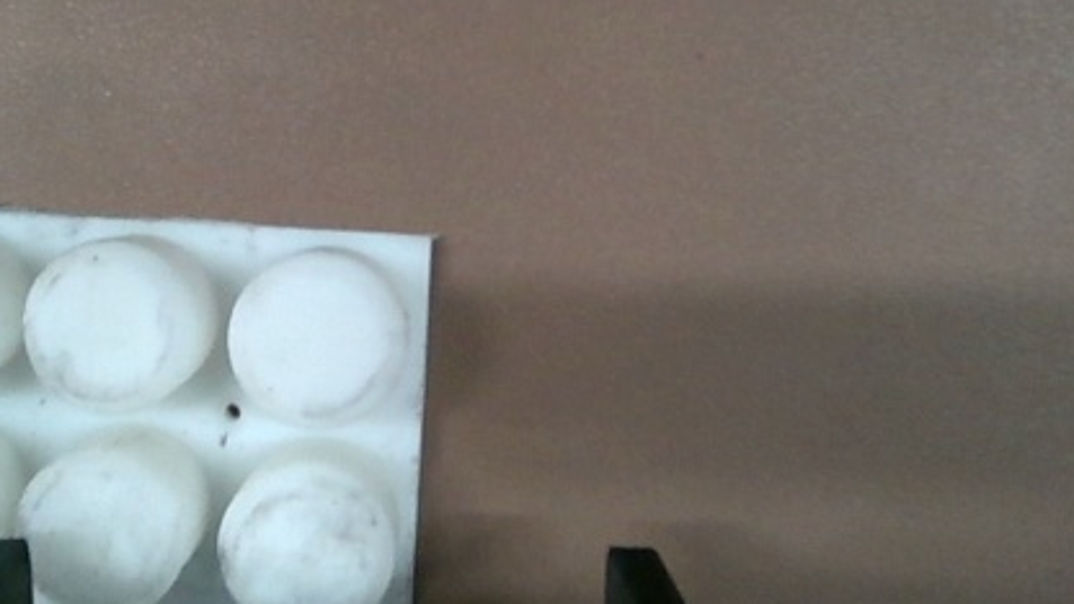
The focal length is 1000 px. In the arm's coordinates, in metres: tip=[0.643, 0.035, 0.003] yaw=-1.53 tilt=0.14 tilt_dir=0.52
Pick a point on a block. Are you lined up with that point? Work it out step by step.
Block: at (200, 458)
Where the gripper would land: (328, 569)
Offset right in the image ≈ -0.022 m
Offset up in the image ≈ 0.017 m
Image right, in the arm's axes = (cos(yaw), sin(yaw)) = (cos(-1.53), sin(-1.53)) = (0.041, -0.999)
Image up, in the arm's axes = (-sin(yaw), cos(yaw)) = (0.999, 0.041)
Move = offset right × image right + offset up × image up = -0.022 × (0.041, -0.999) + 0.017 × (0.999, 0.041) = (0.016, 0.023) m
New position = tip + move = (0.643, 0.035) + (0.016, 0.023) = (0.659, 0.058) m
Length of the move = √(0.016² + 0.023²) = 0.028 m
Lined up (within 0.02 m)? 0.028 ≥ 0.02, so no
